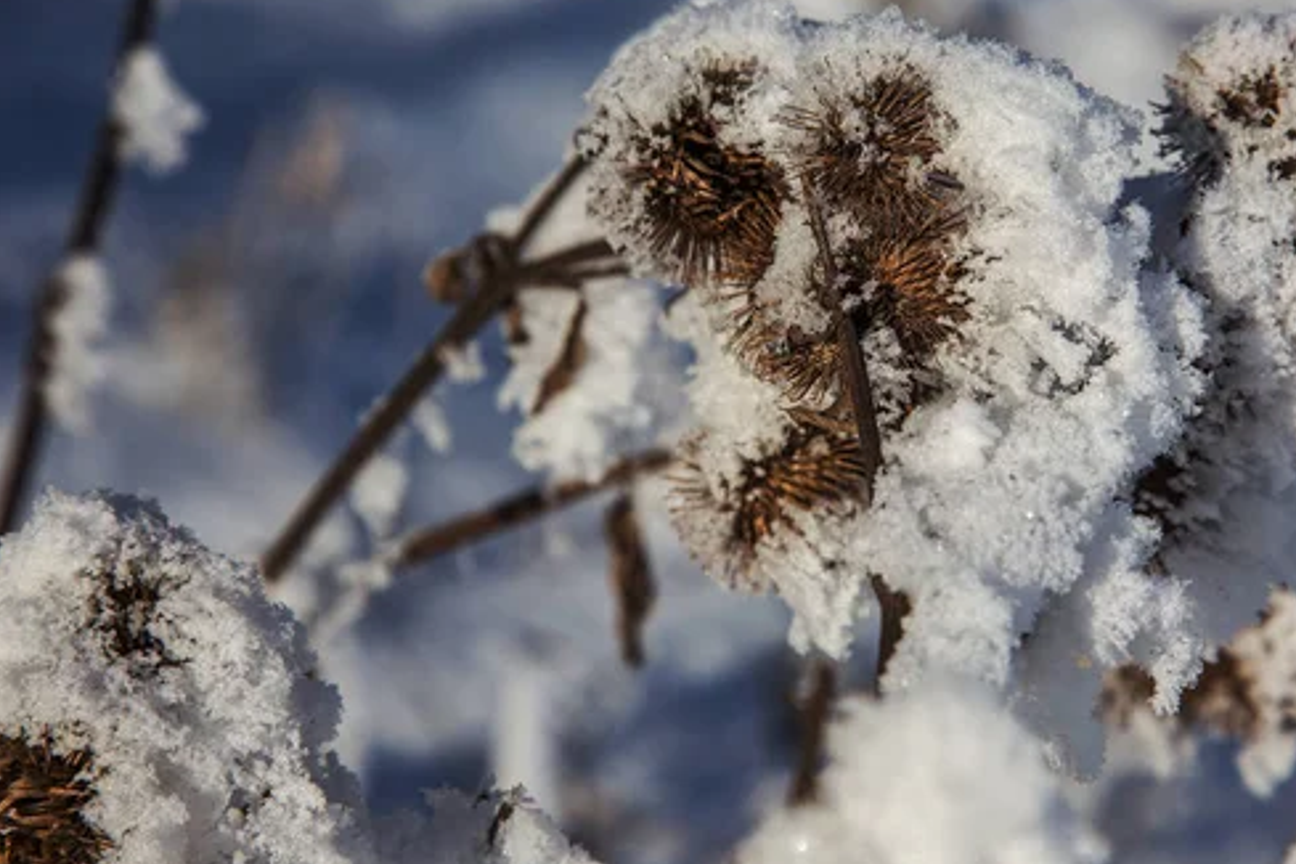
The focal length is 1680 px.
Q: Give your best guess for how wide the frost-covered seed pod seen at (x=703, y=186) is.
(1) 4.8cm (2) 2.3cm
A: (2) 2.3cm
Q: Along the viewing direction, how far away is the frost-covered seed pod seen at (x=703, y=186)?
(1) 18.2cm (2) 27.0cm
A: (1) 18.2cm
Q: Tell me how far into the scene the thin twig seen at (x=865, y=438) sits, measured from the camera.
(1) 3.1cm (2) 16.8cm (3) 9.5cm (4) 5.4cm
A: (2) 16.8cm
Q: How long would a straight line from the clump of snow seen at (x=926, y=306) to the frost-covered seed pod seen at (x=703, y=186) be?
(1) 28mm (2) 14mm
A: (1) 28mm
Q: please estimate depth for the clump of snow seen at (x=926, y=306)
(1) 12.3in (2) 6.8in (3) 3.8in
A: (2) 6.8in
